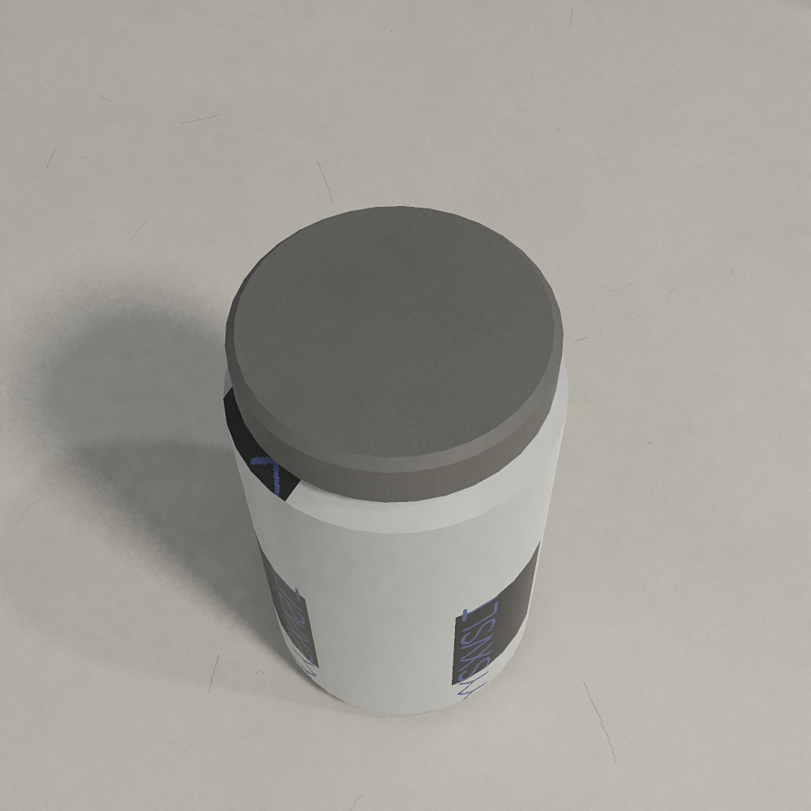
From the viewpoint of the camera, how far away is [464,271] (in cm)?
22.9

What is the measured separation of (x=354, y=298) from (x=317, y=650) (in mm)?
103

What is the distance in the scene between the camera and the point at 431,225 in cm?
23.6

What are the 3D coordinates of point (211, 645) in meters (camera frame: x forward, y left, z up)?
(0.320, 0.056, -0.069)

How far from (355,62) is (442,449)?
30.3 centimetres

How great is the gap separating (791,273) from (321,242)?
225 mm

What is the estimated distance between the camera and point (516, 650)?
318 millimetres

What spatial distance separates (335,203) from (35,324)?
0.384 ft

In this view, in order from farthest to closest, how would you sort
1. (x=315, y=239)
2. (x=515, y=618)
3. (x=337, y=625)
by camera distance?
(x=515, y=618), (x=337, y=625), (x=315, y=239)

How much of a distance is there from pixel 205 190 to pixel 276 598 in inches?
7.71

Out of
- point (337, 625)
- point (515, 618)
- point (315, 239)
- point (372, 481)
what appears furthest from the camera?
point (515, 618)

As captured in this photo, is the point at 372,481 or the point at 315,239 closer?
the point at 372,481

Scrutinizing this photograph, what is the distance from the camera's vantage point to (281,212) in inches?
16.42

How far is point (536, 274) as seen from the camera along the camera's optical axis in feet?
0.747

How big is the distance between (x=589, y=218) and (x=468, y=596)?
20.6 centimetres

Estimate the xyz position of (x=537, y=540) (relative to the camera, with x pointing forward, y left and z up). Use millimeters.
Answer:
(262, -31, -32)

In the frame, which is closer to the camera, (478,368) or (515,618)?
(478,368)

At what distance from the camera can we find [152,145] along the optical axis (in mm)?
438

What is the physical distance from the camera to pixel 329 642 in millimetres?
273

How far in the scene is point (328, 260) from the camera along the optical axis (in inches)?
9.08

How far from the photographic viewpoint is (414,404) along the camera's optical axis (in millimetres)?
210

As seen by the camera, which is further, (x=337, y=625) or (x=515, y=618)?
(x=515, y=618)

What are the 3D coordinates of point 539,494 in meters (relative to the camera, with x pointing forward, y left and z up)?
(0.237, -0.028, -0.019)
